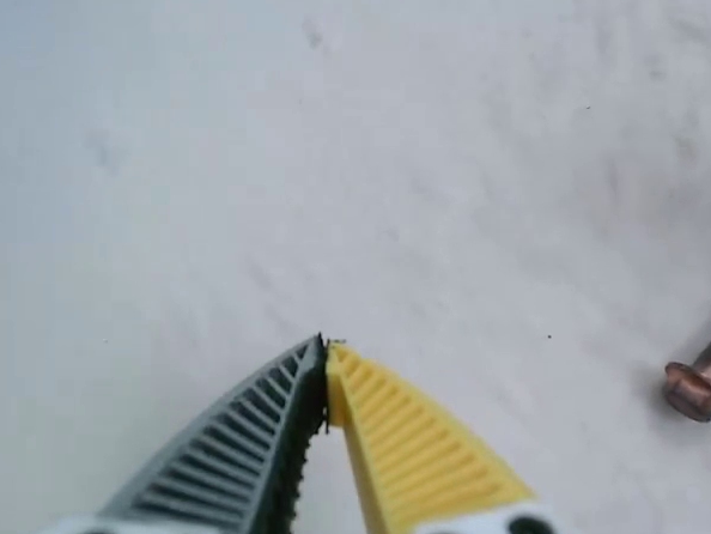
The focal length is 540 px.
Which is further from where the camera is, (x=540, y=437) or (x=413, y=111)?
(x=413, y=111)

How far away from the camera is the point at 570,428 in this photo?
0.175 meters

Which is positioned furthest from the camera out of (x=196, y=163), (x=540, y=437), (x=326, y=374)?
(x=196, y=163)

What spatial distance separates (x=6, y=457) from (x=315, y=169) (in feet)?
0.649

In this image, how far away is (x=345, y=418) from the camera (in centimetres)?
11.3

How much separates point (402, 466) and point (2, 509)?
240 millimetres

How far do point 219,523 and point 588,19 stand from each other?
0.239 metres

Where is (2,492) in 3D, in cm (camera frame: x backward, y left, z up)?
(-24.8, 16.1, -10.3)

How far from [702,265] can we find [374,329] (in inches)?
4.56

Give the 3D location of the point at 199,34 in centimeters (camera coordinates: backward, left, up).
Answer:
(-32.5, 9.3, 13.9)

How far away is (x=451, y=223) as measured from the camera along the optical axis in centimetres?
21.7

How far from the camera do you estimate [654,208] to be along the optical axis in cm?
19.1

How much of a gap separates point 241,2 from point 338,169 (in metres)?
0.145

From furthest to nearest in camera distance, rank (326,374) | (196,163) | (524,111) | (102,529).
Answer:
(196,163) > (524,111) > (326,374) > (102,529)

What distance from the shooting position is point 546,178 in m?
0.210

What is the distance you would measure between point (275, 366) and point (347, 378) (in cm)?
1.6

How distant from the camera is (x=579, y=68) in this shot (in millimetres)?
222

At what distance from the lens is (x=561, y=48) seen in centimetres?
22.9

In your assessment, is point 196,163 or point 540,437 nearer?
point 540,437

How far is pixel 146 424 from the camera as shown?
23.4 cm

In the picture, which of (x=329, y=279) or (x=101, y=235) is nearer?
(x=329, y=279)

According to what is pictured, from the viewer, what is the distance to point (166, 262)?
265 millimetres

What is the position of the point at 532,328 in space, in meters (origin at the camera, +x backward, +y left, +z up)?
(-0.191, -0.063, -0.022)
